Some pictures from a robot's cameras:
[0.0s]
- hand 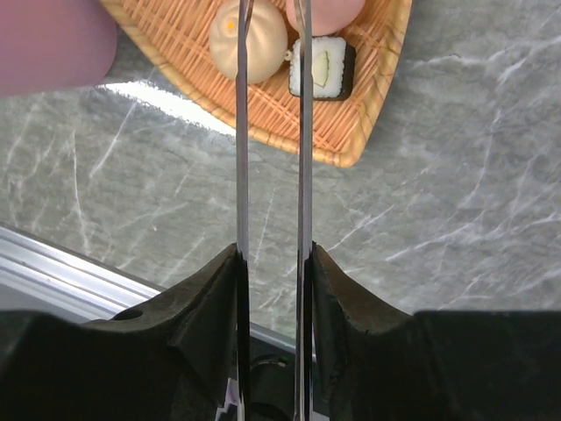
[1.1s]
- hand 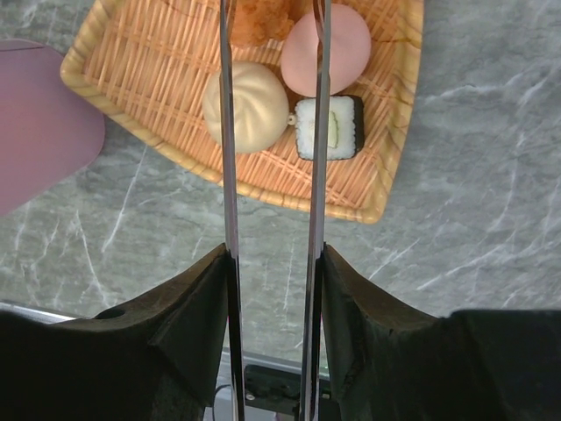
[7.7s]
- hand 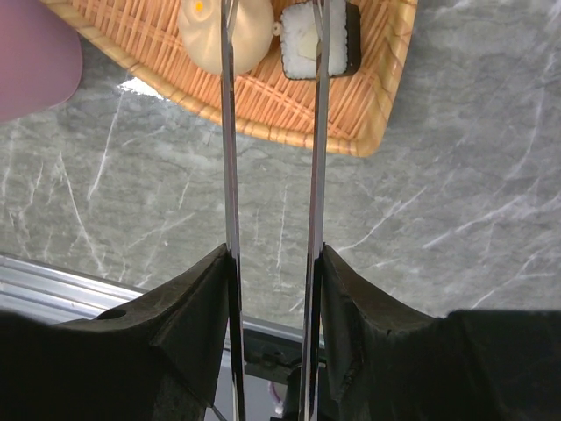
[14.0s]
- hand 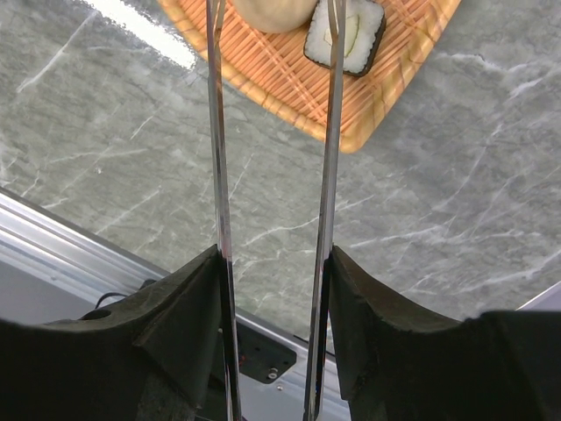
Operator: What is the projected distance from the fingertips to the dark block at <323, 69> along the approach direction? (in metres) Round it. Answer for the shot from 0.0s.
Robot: About 0.15 meters along the axis.
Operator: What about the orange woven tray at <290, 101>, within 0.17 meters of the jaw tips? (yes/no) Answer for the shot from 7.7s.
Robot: yes
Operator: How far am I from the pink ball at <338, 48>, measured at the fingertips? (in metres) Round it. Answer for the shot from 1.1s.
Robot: Roughly 0.12 meters.
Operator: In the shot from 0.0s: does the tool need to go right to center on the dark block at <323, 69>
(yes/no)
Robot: yes
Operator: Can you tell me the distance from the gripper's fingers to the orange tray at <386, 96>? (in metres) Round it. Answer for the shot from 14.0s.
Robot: Around 0.13 meters, I'd say.
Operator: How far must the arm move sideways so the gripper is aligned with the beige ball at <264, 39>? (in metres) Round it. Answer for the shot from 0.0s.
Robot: 0.01 meters to the left to line up with the beige ball at <264, 39>.
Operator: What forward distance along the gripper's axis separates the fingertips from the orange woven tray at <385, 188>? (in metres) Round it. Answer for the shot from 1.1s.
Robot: Looks like 0.08 meters.
